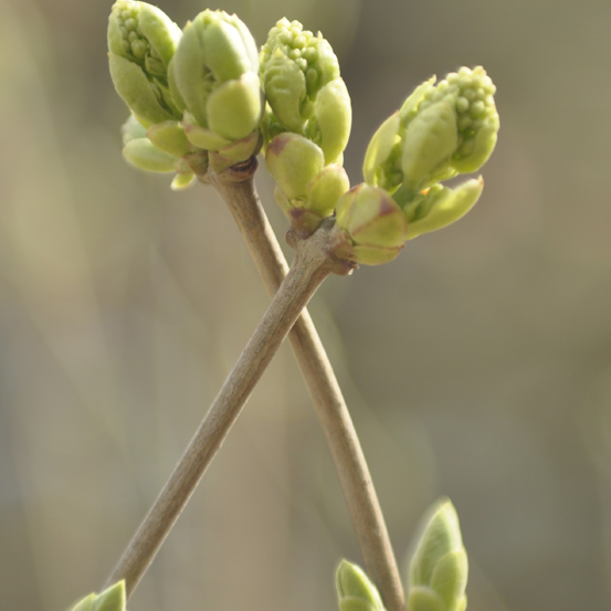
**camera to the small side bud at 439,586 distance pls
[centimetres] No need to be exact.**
Looks like 10 centimetres.

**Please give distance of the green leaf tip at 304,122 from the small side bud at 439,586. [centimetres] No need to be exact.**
Somewhere around 4 centimetres.

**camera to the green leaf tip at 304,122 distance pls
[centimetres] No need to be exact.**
Roughly 9 centimetres from the viewpoint.

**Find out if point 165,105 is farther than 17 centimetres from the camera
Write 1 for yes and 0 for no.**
0

